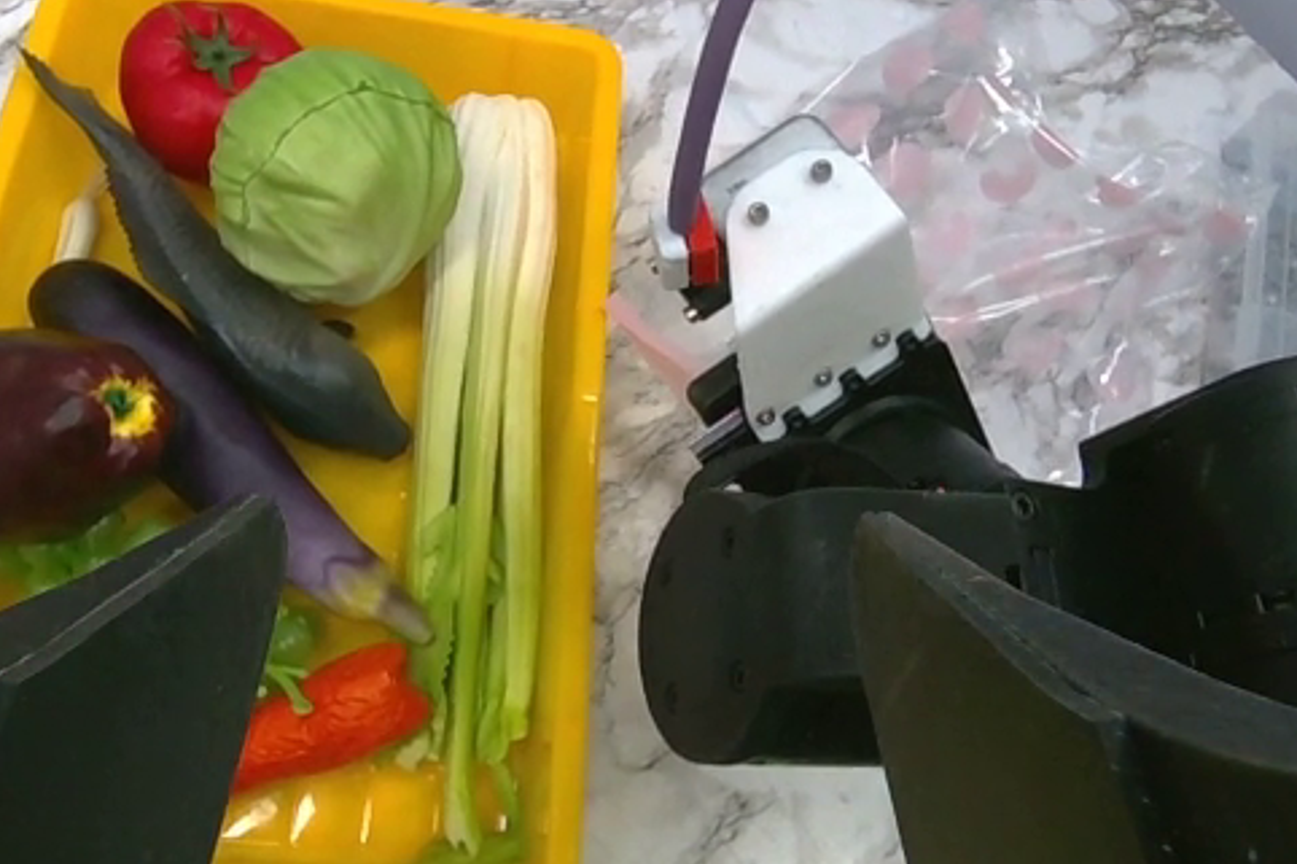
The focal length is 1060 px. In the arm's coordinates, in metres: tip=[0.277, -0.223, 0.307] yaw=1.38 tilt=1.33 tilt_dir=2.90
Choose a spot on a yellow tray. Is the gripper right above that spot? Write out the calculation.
Yellow tray: pixel (316, 846)
Spot straight below the gripper: (450, 770)
Offset right in the image ≈ -0.046 m
Offset up in the image ≈ -0.025 m
Image right, in the arm's axes = (cos(yaw), sin(yaw)) = (cos(1.38), sin(1.38)) = (0.190, 0.982)
Image up, in the arm's axes = (-sin(yaw), cos(yaw)) = (-0.982, 0.190)
Move = offset right × image right + offset up × image up = -0.046 × (0.190, 0.982) + (-0.025) × (-0.982, 0.190) = (0.016, -0.050) m
New position = tip + move = (0.277, -0.223) + (0.016, -0.050) = (0.293, -0.273) m
Length of the move = √(0.016² + (-0.050)²) = 0.052 m
Lined up (within 0.02 m)? 0.052 ≥ 0.02, so no
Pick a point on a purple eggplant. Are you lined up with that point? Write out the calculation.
Purple eggplant: pixel (221, 456)
Spot straight below the gripper: (450, 770)
Offset right in the image ≈ -0.092 m
Offset up in the image ≈ 0.107 m
Image right, in the arm's axes = (cos(yaw), sin(yaw)) = (cos(1.38), sin(1.38)) = (0.190, 0.982)
Image up, in the arm's axes = (-sin(yaw), cos(yaw)) = (-0.982, 0.190)
Move = offset right × image right + offset up × image up = -0.092 × (0.190, 0.982) + 0.107 × (-0.982, 0.190) = (-0.123, -0.070) m
New position = tip + move = (0.277, -0.223) + (-0.123, -0.070) = (0.154, -0.293) m
Length of the move = √((-0.123)² + (-0.070)²) = 0.142 m
Lined up (within 0.02 m)? 0.142 ≥ 0.02, so no
